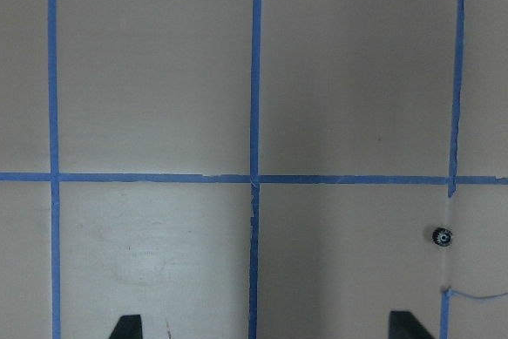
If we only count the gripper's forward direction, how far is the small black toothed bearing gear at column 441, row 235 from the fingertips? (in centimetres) 33.0
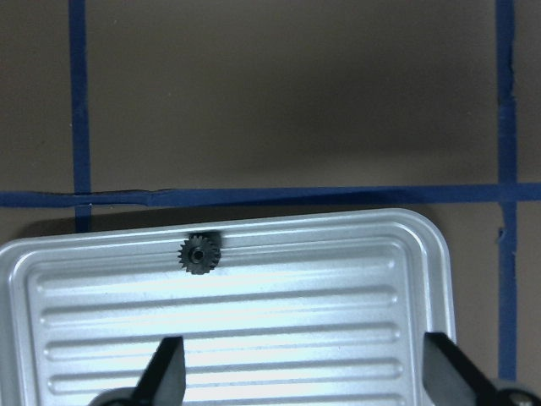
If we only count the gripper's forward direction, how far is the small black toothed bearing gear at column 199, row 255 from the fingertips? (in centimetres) 6.1
